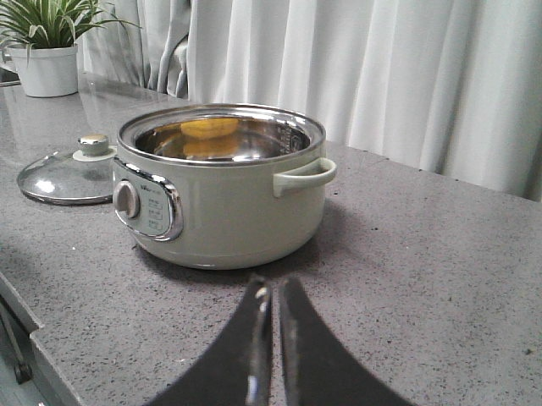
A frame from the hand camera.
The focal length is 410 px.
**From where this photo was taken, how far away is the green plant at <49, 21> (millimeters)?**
1110mm.

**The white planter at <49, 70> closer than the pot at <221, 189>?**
Nope.

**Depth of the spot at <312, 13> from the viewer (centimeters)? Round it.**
82cm.

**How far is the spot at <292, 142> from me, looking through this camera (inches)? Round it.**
21in.

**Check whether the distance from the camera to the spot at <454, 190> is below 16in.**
Nope.

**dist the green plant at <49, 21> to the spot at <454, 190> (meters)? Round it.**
1.09m.

